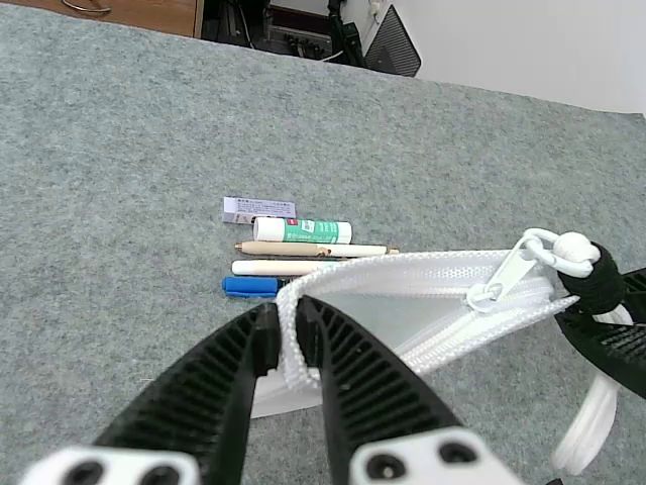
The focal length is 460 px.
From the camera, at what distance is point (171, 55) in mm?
390

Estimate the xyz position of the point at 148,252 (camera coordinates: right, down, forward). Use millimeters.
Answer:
(-110, 10, 312)

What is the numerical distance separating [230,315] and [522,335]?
23.7cm

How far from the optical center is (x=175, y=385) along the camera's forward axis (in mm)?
95

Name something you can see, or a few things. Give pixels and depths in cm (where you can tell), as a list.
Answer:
- blue pen [250, 286]: 31.5 cm
- tan pencil [313, 249]: 34.5 cm
- pouch [424, 326]
- white pen [282, 267]: 32.6 cm
- glue stick [301, 229]: 34.7 cm
- small eraser [246, 208]: 34.5 cm

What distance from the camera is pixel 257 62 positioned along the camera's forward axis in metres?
0.415

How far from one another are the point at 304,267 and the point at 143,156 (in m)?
0.145

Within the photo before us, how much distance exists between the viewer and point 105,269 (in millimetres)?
298

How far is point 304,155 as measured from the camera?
386 mm

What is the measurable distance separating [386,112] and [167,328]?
0.282m

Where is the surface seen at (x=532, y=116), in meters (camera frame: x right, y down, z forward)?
(0.243, -0.132, 0.502)

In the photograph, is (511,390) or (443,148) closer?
(511,390)

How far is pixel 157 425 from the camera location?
0.084 meters

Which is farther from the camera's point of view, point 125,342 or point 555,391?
point 555,391

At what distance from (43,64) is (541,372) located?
45.5 cm

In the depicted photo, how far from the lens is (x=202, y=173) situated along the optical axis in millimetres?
350

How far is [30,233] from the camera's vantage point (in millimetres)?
294

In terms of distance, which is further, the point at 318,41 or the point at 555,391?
the point at 318,41
